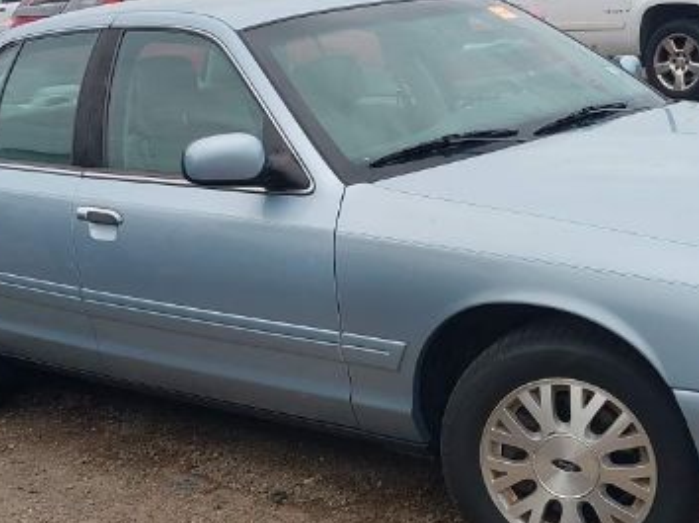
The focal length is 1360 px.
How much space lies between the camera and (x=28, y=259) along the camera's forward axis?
15.7 ft

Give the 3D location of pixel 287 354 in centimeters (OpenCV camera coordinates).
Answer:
(-18, 27, 401)

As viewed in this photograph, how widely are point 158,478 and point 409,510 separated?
951 mm

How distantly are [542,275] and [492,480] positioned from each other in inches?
23.4

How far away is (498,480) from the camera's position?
11.7 feet

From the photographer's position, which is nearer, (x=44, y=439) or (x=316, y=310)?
(x=316, y=310)

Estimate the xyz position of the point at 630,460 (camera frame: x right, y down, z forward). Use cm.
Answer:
(71, 50, 337)

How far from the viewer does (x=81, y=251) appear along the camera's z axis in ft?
15.0

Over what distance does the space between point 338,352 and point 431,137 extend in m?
0.71

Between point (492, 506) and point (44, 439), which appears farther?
point (44, 439)

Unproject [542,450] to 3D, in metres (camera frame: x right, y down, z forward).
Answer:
(0.49, 0.49, 3.46)

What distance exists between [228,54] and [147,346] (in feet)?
3.20

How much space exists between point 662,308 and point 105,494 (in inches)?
86.2

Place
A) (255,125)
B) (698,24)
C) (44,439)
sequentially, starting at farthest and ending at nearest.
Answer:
(698,24), (44,439), (255,125)

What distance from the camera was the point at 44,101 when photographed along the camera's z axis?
16.2 ft

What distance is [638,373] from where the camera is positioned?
325cm

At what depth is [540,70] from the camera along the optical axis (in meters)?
4.60

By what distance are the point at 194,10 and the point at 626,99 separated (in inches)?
57.9

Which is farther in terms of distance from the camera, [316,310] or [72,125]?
[72,125]

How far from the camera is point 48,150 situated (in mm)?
4839

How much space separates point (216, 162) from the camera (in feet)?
12.7

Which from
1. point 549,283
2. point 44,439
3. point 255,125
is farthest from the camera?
point 44,439

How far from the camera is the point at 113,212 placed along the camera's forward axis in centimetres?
445
